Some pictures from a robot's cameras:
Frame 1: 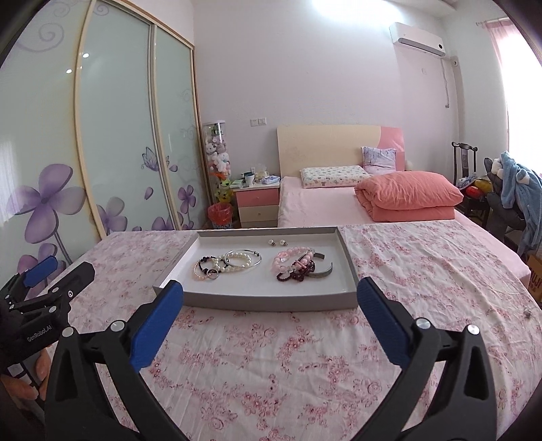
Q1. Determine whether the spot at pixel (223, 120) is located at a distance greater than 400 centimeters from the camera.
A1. no

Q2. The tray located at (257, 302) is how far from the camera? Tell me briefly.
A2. About 27.2 centimeters.

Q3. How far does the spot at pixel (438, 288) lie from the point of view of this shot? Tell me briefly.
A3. About 25.5 centimeters.

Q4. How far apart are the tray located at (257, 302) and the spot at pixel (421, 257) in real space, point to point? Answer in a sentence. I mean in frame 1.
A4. That's roughly 33.2 centimeters.

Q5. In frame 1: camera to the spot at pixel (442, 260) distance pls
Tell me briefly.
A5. 31.0 centimeters from the camera.

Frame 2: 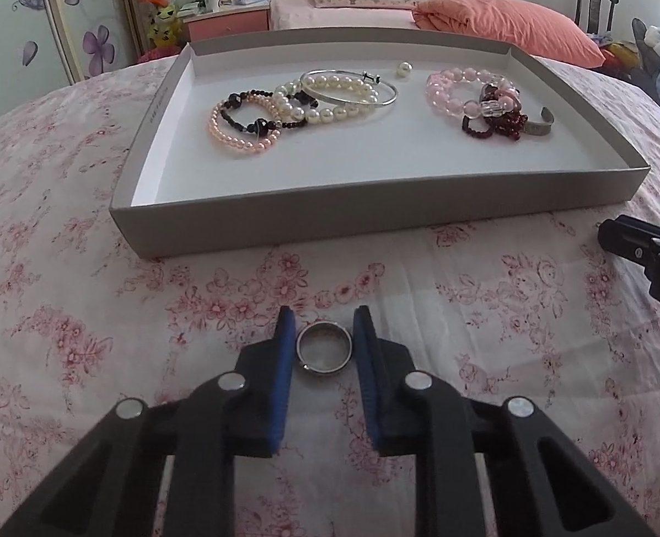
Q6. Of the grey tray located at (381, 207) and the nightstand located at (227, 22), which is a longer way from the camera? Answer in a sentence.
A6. The nightstand is further.

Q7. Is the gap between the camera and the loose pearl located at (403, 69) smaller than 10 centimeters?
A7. no

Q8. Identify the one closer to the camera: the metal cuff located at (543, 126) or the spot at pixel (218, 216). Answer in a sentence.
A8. The closer one is the spot at pixel (218, 216).

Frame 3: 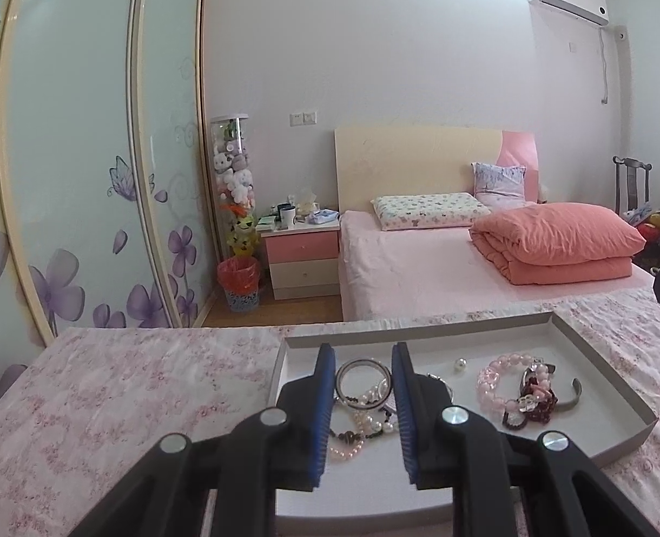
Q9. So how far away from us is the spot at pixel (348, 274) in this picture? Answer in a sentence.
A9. I'd say 146.0 centimeters.

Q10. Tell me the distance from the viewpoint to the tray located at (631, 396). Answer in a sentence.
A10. It's about 19.1 centimeters away.

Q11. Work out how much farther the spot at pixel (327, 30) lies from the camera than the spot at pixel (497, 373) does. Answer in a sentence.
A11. The gap is 150.7 centimeters.

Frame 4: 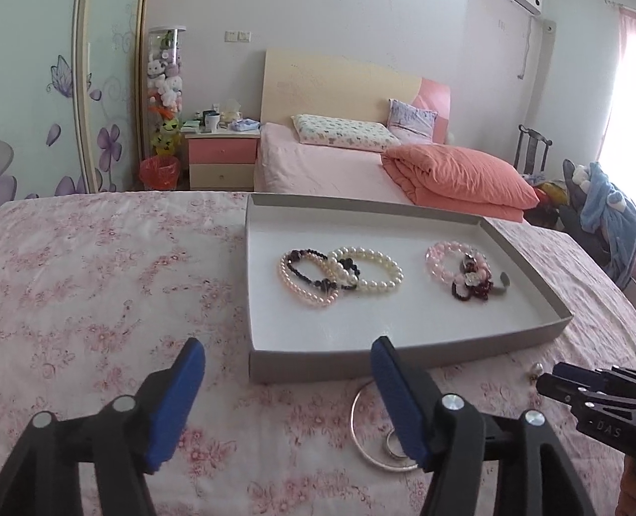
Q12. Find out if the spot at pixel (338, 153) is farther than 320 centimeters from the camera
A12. no

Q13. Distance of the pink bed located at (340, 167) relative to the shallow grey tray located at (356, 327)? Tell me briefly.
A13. ~131.8 centimeters

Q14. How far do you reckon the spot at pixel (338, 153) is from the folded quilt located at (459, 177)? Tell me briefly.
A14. 72.4 centimeters

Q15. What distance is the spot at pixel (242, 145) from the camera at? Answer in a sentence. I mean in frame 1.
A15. The depth is 224.3 centimeters.

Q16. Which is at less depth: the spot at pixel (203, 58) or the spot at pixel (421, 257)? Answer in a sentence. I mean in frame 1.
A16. The closer one is the spot at pixel (421, 257).

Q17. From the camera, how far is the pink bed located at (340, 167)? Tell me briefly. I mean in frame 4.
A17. Roughly 145.1 centimeters.

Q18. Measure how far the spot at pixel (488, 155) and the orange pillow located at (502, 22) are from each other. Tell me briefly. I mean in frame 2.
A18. Looks like 107.9 centimeters.

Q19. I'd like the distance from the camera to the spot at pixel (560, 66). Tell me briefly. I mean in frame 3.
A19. Close to 181.0 centimeters.

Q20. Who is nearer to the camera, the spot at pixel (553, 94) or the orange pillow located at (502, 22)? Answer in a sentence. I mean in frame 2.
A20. It's the spot at pixel (553, 94).

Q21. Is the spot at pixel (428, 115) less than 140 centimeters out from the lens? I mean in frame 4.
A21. no

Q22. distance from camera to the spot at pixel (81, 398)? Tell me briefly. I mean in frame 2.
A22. 10.6 centimeters, roughly.

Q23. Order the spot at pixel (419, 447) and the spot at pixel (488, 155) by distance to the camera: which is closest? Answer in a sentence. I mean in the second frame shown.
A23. The spot at pixel (419, 447) is in front.

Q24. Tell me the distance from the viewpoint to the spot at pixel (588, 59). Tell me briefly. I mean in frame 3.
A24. Maybe 175.0 centimeters.

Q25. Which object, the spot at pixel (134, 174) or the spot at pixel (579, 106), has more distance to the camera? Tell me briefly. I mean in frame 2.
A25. Looks like the spot at pixel (579, 106).

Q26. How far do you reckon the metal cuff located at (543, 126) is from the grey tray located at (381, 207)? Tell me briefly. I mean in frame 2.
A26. Best guess: 17.7 centimeters.

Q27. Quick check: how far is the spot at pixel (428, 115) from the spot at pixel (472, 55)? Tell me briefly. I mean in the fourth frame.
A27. 83.6 centimeters or so.

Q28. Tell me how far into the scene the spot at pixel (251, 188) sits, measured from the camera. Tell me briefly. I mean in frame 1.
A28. 205.7 centimeters from the camera.

